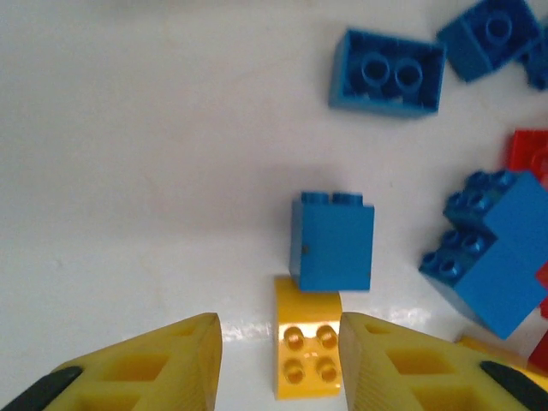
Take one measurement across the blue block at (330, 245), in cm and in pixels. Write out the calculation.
Physical size ≈ 4.4 cm
Edge pixels: (329, 291), (333, 194)
Apparent size = √((333 − 329)² + (291 − 194)²) = 97 px
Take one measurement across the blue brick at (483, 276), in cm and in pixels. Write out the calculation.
Physical size ≈ 3.4 cm
Edge pixels: (462, 300), (512, 247)
Apparent size = √((512 − 462)² + (300 − 247)²) = 73 px
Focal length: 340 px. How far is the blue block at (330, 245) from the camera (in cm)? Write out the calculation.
Distance = focal length × physical size / apparent size = 340 × 4.4 / 97 = 15.4 cm
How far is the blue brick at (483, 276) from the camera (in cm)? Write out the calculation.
Distance = focal length × physical size / apparent size = 340 × 3.4 / 73 = 15.8 cm
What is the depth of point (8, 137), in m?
0.157
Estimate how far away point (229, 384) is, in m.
0.177
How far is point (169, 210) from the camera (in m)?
0.167
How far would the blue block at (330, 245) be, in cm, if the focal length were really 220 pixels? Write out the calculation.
Distance = focal length × physical size / apparent size = 220 × 4.4 / 97 = 10.0 cm
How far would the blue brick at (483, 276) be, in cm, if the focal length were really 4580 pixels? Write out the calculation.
Distance = focal length × physical size / apparent size = 4580 × 3.4 / 73 = 213.3 cm
